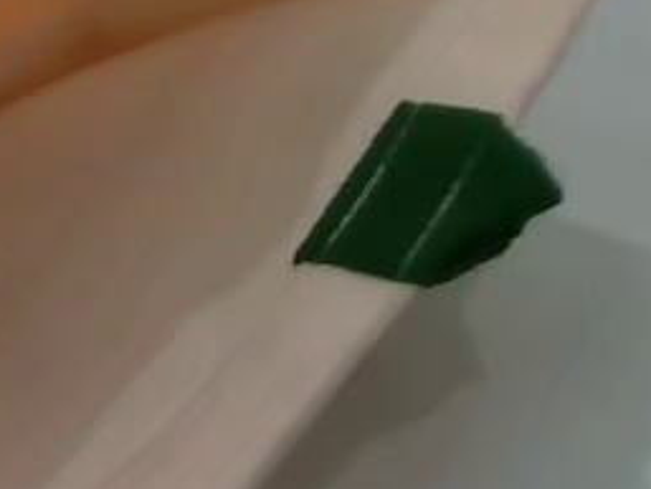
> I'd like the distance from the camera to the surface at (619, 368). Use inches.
approximately 15.2 in
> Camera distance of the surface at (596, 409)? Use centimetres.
approximately 37.6 cm
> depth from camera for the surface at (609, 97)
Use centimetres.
approximately 48.9 cm
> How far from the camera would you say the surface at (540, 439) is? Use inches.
approximately 14.6 in
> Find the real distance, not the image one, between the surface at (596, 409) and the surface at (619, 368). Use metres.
approximately 0.016 m
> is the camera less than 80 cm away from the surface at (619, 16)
yes
